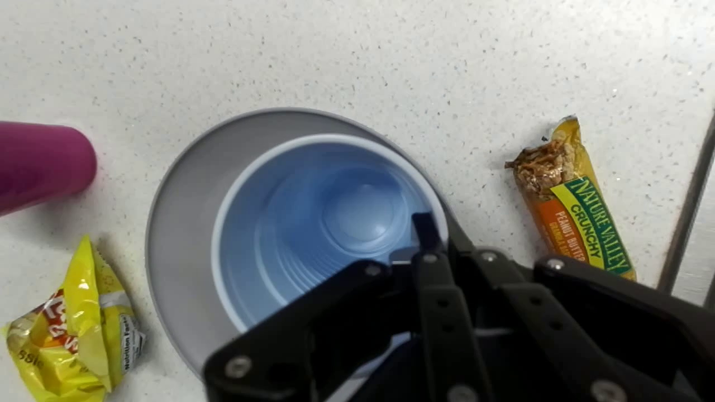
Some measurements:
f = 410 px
As far as I can tell, the point at (309,332) is 9.6 cm from the camera.
From the viewpoint of this photo, the point at (75,53) is 33.6 cm away.
Of the point at (170,341) and the point at (629,218), the one in front from the camera's view is the point at (629,218).
In terms of distance to the camera, between the point at (481,54) and the point at (57,250) the larger belongs to the point at (57,250).
The point at (545,298) is at a depth of 9.6 cm.
The point at (629,218) lies at a distance from the point at (170,341) of about 36.8 cm.
